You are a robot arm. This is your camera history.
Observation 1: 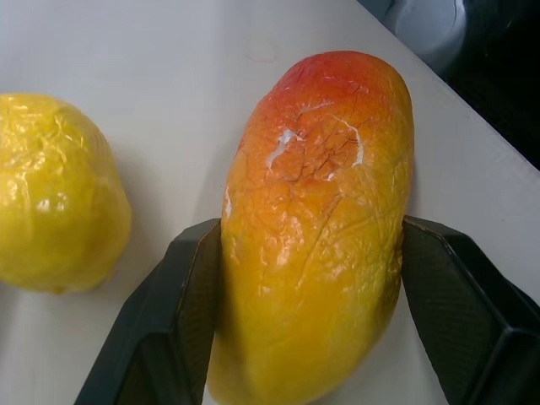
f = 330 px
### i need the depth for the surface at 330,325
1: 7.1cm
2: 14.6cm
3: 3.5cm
1: 7.1cm

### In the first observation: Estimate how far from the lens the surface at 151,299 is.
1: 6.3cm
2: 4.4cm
1: 6.3cm

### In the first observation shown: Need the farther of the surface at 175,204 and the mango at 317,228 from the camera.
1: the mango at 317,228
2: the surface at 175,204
2: the surface at 175,204

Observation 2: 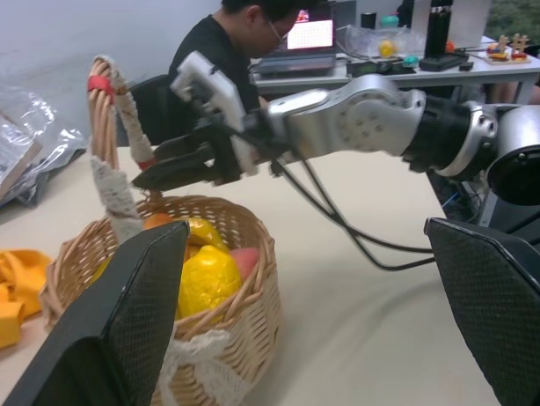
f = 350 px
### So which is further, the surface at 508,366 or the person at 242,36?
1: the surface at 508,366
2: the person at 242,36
2: the person at 242,36

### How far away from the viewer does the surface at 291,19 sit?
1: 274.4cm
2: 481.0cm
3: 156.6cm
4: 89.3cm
4: 89.3cm

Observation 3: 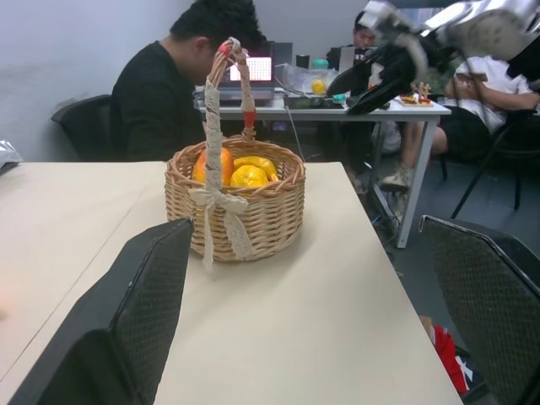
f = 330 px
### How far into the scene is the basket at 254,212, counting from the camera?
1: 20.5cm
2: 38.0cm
2: 38.0cm

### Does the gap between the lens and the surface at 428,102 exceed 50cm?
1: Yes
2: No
1: Yes

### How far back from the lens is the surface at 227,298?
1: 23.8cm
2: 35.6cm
2: 35.6cm

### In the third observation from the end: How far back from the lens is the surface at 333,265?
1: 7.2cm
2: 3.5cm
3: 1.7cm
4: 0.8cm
1: 7.2cm

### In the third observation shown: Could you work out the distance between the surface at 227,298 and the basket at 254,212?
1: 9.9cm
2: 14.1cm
1: 9.9cm

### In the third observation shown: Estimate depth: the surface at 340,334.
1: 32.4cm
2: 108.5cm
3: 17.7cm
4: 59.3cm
1: 32.4cm

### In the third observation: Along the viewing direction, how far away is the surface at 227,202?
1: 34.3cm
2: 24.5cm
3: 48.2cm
1: 34.3cm

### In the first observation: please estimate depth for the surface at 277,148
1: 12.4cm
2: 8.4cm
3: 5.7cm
2: 8.4cm

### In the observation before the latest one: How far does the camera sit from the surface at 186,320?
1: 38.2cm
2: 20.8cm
2: 20.8cm

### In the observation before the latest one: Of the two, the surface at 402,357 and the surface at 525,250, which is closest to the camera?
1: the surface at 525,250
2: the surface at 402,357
1: the surface at 525,250

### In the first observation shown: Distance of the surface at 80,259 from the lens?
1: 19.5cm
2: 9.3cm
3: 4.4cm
2: 9.3cm

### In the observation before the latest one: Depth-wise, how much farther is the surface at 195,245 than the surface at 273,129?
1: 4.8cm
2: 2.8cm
1: 4.8cm

